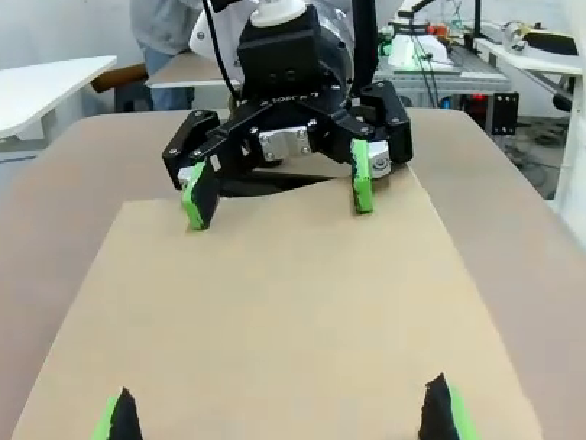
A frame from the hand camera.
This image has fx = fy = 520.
How much distance lies between point x=249, y=359 and point x=498, y=426, point to point?
A: 9 cm
B: 4 cm
C: 19 cm
D: 40 cm
Answer:
A
what is distance of point x=372, y=429 to the camera
A: 164 cm
B: 34 cm
C: 75 cm
D: 16 cm
Answer:
D
If I'm looking through this camera, how far away is point x=498, y=426?
A: 66 cm
B: 32 cm
C: 137 cm
D: 15 cm
Answer:
D
From this vantage point, how far off is point x=437, y=332?
A: 51 cm
B: 32 cm
C: 20 cm
Answer:
C
From where this photo was taken, how far away is point x=80, y=41?
A: 278 cm
B: 183 cm
C: 422 cm
D: 640 cm
Answer:
A
Where along the depth axis is point x=316, y=196, counting from the camera?
A: 31 cm
B: 16 cm
C: 8 cm
Answer:
A
